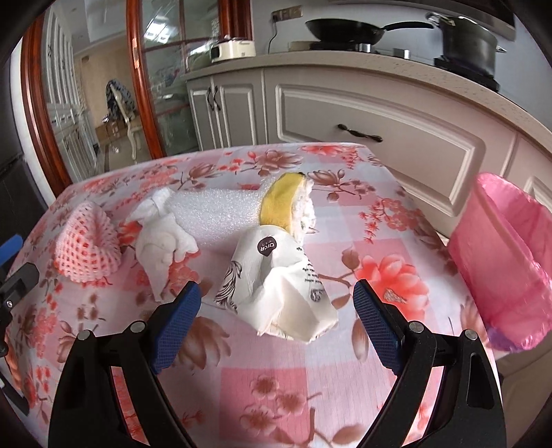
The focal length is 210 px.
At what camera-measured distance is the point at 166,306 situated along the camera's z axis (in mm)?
84

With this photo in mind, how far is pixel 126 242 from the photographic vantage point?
21.1 cm

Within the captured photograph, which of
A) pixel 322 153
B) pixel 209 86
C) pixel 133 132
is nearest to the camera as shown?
pixel 322 153

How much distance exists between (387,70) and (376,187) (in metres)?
0.28

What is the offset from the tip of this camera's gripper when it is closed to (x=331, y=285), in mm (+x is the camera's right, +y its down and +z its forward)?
(43, 10, 37)

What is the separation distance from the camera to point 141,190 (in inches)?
11.75

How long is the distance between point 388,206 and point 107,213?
412mm

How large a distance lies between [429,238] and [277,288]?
190 mm

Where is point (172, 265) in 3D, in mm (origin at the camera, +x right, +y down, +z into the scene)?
(-101, 36, 185)

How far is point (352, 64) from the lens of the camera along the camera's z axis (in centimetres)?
35.0

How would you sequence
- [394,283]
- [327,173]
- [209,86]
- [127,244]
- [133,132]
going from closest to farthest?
1. [394,283]
2. [127,244]
3. [327,173]
4. [209,86]
5. [133,132]

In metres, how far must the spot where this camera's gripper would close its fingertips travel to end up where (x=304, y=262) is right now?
0.02

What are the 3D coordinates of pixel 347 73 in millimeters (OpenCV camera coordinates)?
(168, -372, 392)

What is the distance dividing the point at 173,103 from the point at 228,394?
1622mm

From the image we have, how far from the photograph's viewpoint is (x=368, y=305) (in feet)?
0.30

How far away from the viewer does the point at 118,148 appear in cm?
277.2

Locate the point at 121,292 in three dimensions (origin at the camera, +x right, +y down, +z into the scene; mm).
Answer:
(-152, 64, 161)

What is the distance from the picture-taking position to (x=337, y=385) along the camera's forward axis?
0.351 feet

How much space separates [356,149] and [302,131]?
0.31 meters

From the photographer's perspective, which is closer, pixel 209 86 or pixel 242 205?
pixel 242 205

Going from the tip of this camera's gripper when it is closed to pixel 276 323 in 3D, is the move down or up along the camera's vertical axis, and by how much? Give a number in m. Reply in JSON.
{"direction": "down", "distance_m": 0.022}

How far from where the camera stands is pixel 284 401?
0.10m

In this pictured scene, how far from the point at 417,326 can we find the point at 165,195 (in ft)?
0.75

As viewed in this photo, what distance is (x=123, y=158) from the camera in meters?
2.30

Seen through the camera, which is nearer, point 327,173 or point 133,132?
point 327,173

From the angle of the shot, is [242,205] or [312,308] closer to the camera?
[312,308]

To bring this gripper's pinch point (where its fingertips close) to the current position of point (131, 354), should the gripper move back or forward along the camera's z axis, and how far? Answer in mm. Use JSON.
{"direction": "back", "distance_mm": 78}
